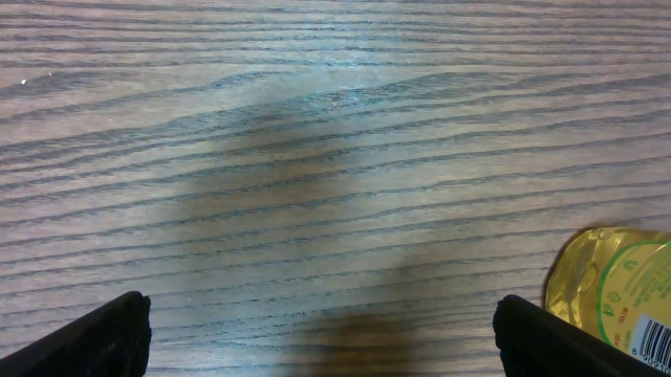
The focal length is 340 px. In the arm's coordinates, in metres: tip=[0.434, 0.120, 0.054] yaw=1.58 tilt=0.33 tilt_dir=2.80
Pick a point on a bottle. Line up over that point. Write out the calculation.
Bottle: at (609, 281)
Going straight down, the gripper lands at: (317, 249)
Offset right in the picture: about 0.117 m
Offset up in the picture: about -0.008 m
Picture right, in the arm's axes = (cos(yaw), sin(yaw)) = (cos(1.58), sin(1.58)) = (-0.009, 1.000)
Picture up, in the arm's axes = (-sin(yaw), cos(yaw)) = (-1.000, -0.009)
Move = offset right * picture right + offset up * picture up = 0.117 * (-0.009, 1.000) + (-0.008) * (-1.000, -0.009) = (0.007, 0.117) m
Goal = tip + move = (0.434, 0.120) + (0.007, 0.117) = (0.441, 0.237) m
Length of the move = sqrt(0.007^2 + 0.117^2) = 0.117 m
Lined up already (within 0.02 m)? 0.117 >= 0.02, so no
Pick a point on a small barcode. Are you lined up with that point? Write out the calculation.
Small barcode: at (655, 352)
Going straight down, the gripper lands at: (317, 249)
Offset right in the picture: about 0.113 m
Offset up in the picture: about -0.025 m
Picture right, in the arm's axes = (cos(yaw), sin(yaw)) = (cos(1.58), sin(1.58)) = (-0.009, 1.000)
Picture up, in the arm's axes = (-sin(yaw), cos(yaw)) = (-1.000, -0.009)
Move = offset right * picture right + offset up * picture up = 0.113 * (-0.009, 1.000) + (-0.025) * (-1.000, -0.009) = (0.024, 0.113) m
Goal = tip + move = (0.434, 0.120) + (0.024, 0.113) = (0.458, 0.233) m
Length of the move = sqrt(0.024^2 + 0.113^2) = 0.116 m
Lined up (within 0.02 m)? 0.116 >= 0.02, so no
